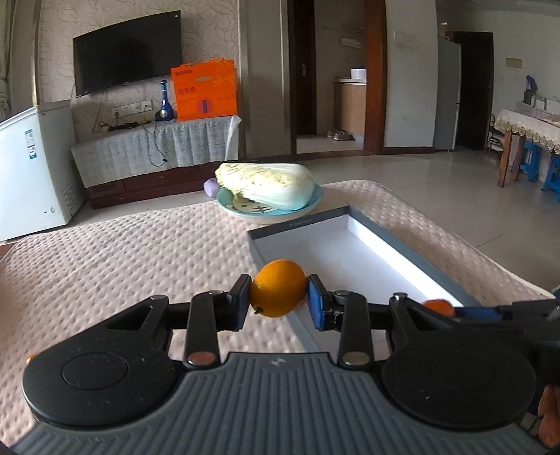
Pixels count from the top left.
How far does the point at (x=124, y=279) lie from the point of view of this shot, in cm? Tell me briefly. In camera coordinates, the point at (x=124, y=279) has a depth of 33.6 cm.
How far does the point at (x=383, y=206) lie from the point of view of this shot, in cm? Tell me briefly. In camera coordinates, the point at (x=383, y=206) has a depth of 50.9 cm.
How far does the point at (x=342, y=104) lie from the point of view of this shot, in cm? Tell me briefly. In camera coordinates, the point at (x=342, y=104) has a depth of 320.2 cm.
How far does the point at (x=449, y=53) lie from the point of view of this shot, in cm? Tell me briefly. In camera coordinates, the point at (x=449, y=53) has a depth of 220.5 cm.
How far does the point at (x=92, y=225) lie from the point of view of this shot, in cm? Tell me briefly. In camera coordinates, the point at (x=92, y=225) has a depth of 47.6 cm.
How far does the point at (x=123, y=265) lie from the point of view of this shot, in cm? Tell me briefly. In camera coordinates, the point at (x=123, y=265) has a depth of 36.3 cm.
